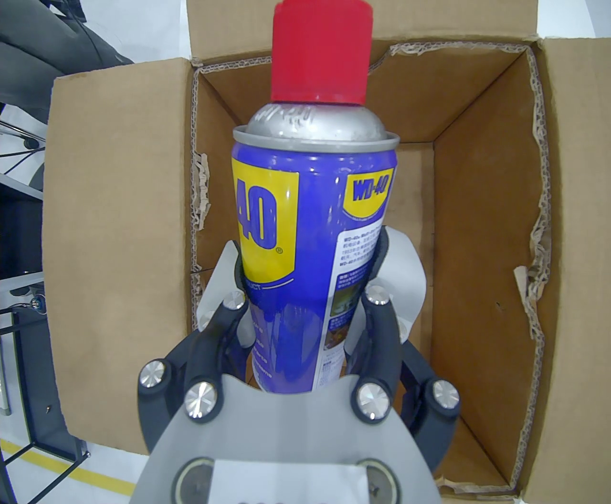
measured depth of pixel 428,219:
0.274 meters.
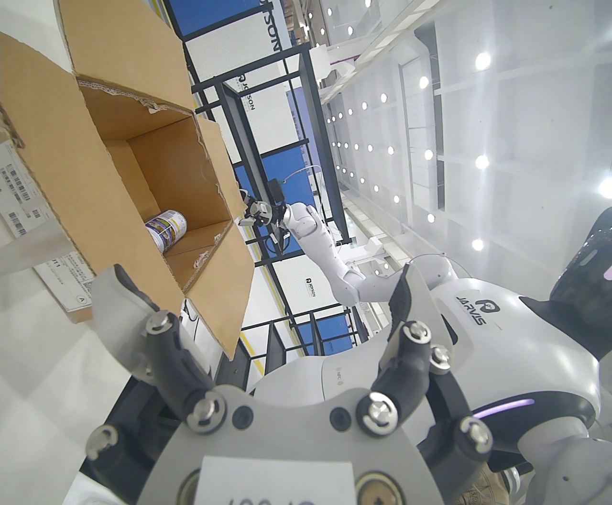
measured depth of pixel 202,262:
0.341 meters.
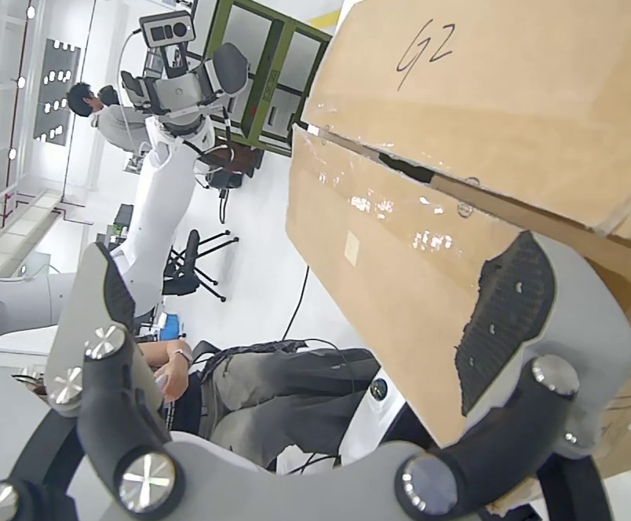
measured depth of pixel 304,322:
2.065 meters.
